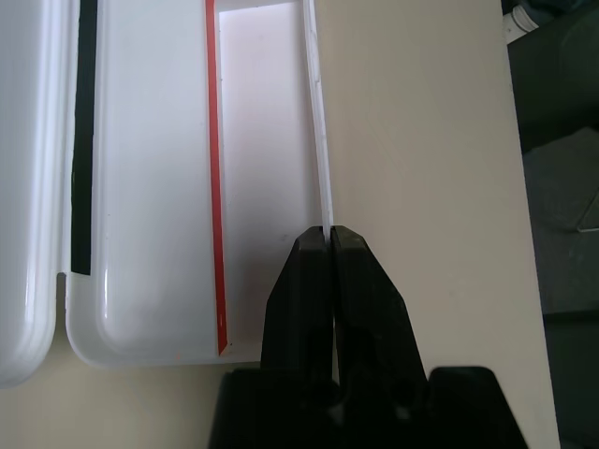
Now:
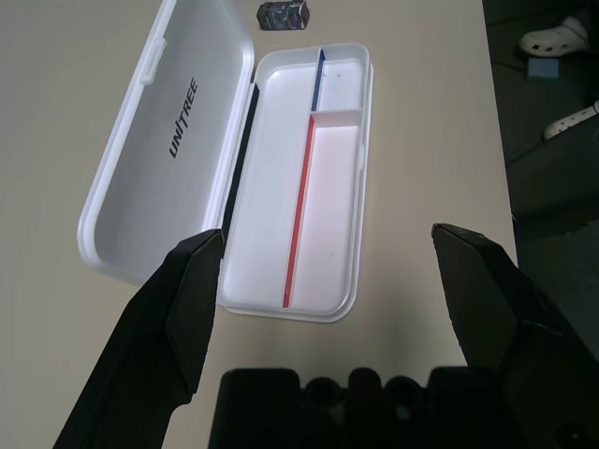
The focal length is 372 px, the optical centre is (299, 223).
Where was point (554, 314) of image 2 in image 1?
on the gripper
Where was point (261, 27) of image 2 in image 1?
out of view
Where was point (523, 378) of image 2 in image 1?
on the gripper
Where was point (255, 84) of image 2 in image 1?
out of view
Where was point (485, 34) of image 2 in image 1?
out of view
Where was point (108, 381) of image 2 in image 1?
on the gripper
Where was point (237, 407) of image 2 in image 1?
on the gripper
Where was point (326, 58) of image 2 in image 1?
out of view
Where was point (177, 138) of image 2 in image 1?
out of view
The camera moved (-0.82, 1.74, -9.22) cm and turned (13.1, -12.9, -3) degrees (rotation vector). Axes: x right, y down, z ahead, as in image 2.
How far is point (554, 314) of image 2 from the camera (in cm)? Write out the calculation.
In image 1: it moves with the camera, so can't triangulate
Depth: about 7.5 cm
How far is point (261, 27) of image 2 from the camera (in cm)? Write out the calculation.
In image 1: out of view, so can't triangulate
Depth: about 31.8 cm
